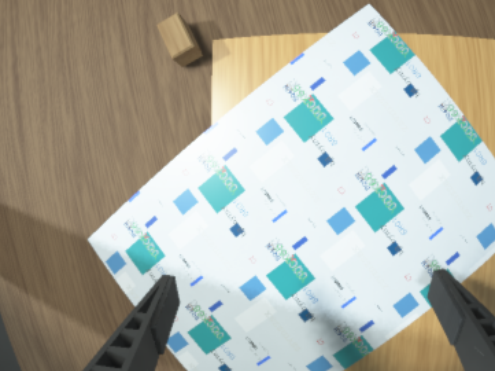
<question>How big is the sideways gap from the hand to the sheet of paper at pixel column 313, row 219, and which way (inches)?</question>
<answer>right: 0.5 inches</answer>
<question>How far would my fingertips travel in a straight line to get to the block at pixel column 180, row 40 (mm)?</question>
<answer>197 millimetres</answer>
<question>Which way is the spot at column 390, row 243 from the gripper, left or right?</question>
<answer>right</answer>
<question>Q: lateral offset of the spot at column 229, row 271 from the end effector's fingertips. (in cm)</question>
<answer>left: 4.8 centimetres</answer>
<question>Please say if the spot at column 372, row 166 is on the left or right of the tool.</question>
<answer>right</answer>
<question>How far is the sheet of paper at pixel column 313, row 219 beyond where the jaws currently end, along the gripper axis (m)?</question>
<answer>0.115 metres</answer>
